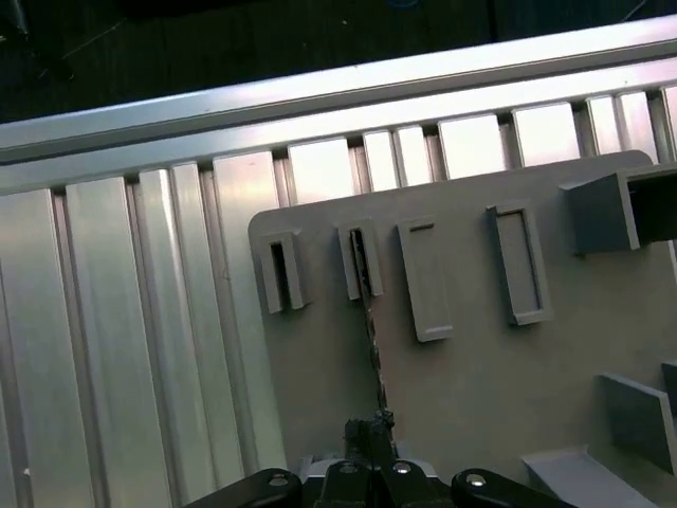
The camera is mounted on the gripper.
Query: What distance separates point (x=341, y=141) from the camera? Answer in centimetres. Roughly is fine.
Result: 22 centimetres
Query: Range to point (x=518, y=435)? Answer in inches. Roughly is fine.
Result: 8 inches
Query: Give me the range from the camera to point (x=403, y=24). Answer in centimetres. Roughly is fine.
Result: 105 centimetres
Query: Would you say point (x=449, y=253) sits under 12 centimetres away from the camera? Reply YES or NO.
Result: NO
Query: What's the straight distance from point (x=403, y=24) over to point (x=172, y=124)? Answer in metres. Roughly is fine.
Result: 1.02 metres
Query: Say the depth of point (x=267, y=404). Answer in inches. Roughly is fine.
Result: 8 inches
